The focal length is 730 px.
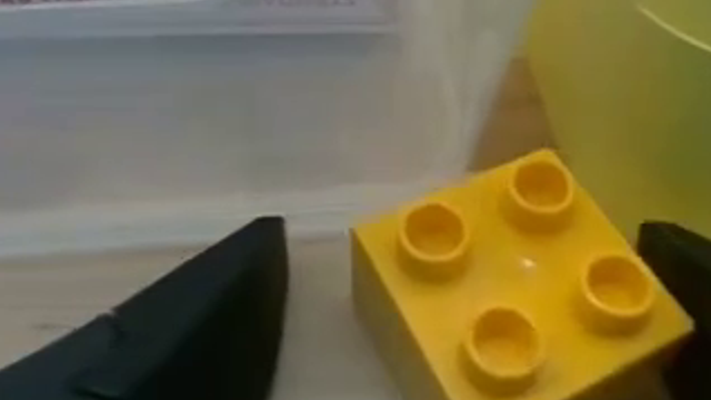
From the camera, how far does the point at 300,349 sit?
0.10 m

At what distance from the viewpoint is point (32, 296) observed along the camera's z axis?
10.2cm

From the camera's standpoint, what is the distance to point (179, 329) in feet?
0.24

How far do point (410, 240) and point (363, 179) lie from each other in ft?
0.08

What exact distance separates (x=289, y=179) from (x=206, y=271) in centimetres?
2.5

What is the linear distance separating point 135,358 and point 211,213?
0.132 feet

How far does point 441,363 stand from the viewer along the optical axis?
0.08 metres

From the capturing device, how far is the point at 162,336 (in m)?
0.07

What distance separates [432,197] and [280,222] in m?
0.03

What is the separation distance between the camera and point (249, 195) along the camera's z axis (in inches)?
4.22

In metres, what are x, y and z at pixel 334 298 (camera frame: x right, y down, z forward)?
(-0.003, 0.013, 0.102)

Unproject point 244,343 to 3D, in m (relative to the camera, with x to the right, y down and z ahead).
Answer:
(-0.013, 0.017, 0.088)

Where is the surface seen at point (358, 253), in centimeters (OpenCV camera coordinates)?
(0.1, 0.6, 9.0)

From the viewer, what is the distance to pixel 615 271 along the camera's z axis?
8.4 cm

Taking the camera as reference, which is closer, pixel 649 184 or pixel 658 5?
pixel 658 5

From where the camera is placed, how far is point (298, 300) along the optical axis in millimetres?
103

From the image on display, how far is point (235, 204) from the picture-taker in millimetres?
107

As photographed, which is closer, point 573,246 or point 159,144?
point 573,246

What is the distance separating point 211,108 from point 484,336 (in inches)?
2.34

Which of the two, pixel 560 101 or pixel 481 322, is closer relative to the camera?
pixel 481 322

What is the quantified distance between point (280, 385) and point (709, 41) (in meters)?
0.07
